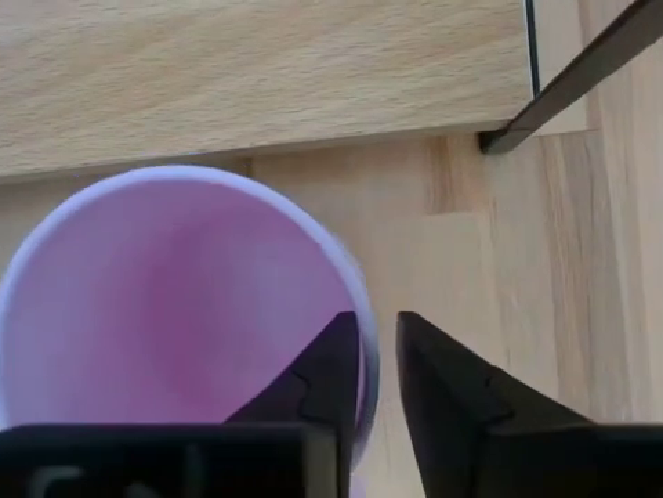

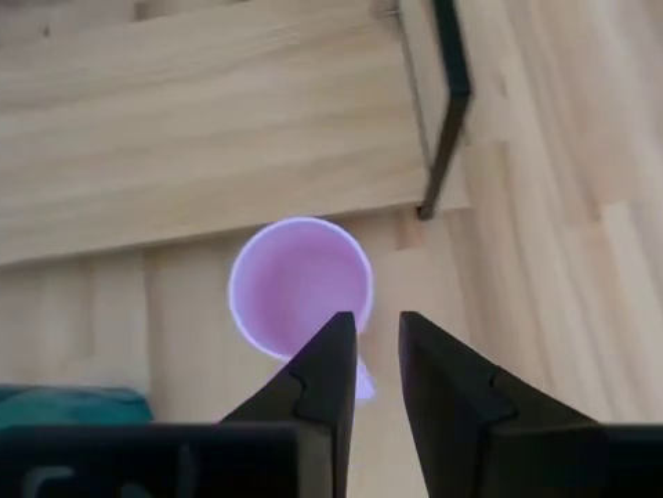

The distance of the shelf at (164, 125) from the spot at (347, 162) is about fifteen centimetres.
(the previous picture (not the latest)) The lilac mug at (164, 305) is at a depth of fourteen centimetres.
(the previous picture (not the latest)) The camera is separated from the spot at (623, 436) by three centimetres.
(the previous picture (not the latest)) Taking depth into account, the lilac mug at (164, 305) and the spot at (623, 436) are thirteen centimetres apart.
